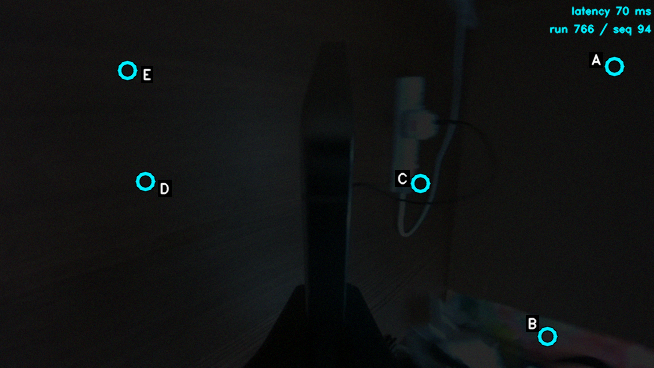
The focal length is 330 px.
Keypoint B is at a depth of 214.6 cm.
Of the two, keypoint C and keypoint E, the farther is keypoint C.
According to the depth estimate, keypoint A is 70.6 cm from the camera.
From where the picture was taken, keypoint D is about 25.8 cm away.
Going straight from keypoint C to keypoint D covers 57.0 cm.
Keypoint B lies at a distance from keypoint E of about 270.4 cm.
